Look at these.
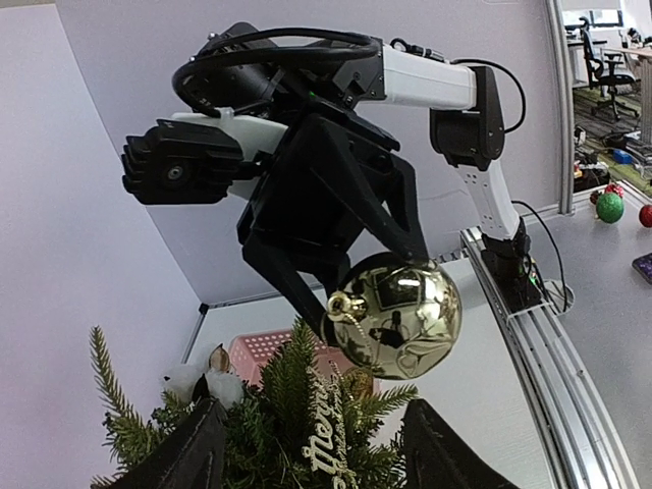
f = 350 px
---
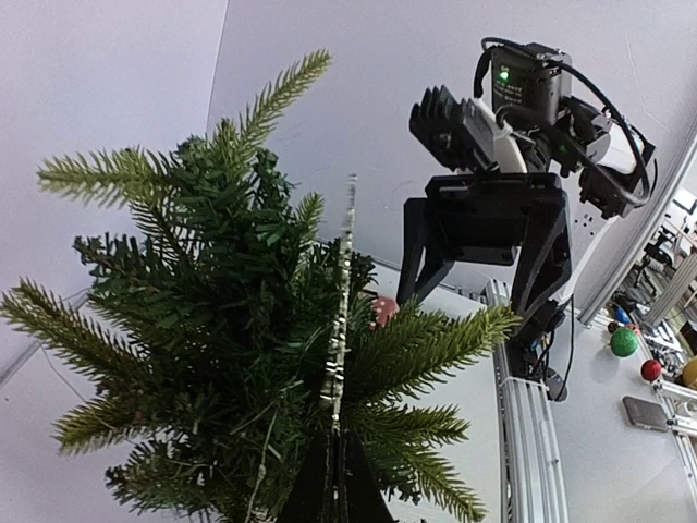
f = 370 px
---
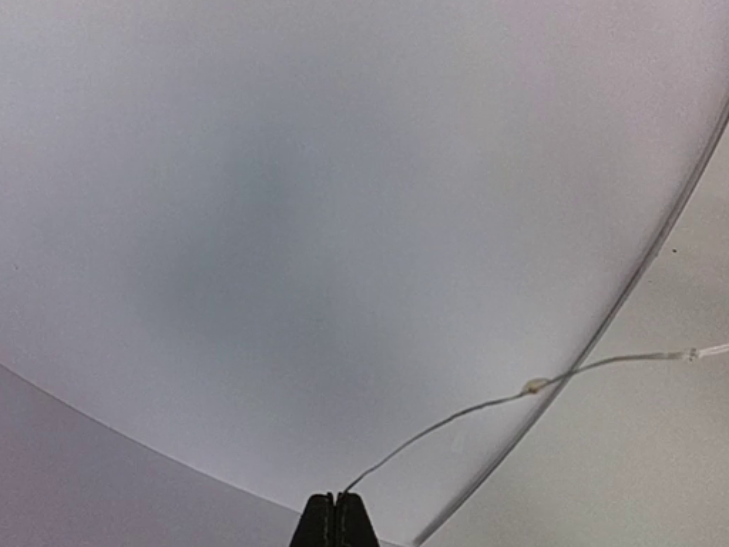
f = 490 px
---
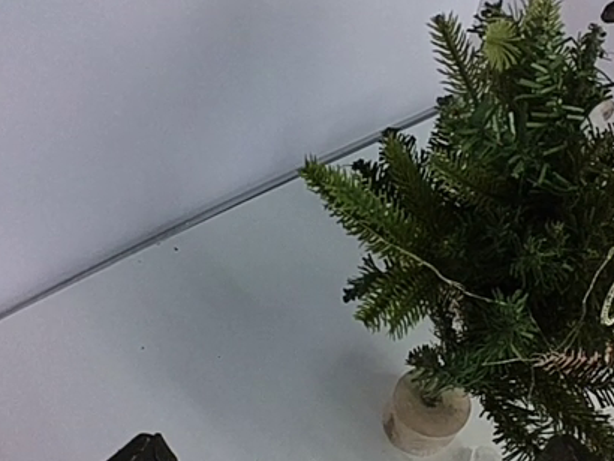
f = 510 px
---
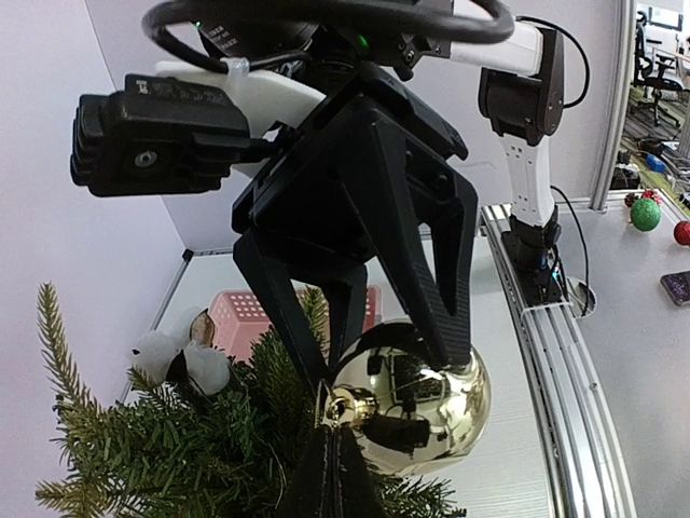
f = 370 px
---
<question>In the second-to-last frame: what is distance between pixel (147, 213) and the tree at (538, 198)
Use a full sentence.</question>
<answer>From pixel (147, 213) to the tree at (538, 198) it is 0.486 meters.</answer>
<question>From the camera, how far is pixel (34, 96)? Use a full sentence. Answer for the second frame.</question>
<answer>Pixel (34, 96) has a depth from the camera of 0.309 meters.</answer>
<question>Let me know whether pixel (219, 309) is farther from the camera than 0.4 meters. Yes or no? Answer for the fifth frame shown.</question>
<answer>yes</answer>
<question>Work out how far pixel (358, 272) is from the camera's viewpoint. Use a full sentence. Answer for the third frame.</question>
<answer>The distance between the lens and pixel (358, 272) is 0.445 meters.</answer>
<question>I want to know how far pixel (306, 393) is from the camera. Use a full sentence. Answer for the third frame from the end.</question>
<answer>Looking through the camera, pixel (306, 393) is about 0.467 meters away.</answer>
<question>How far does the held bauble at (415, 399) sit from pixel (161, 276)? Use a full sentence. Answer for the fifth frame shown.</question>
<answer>The Euclidean distance from pixel (161, 276) to the held bauble at (415, 399) measures 0.816 meters.</answer>
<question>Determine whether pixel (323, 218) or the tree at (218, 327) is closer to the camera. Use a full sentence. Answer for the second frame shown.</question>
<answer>Of the tree at (218, 327) and pixel (323, 218), the one nearer the lens is the tree at (218, 327).</answer>
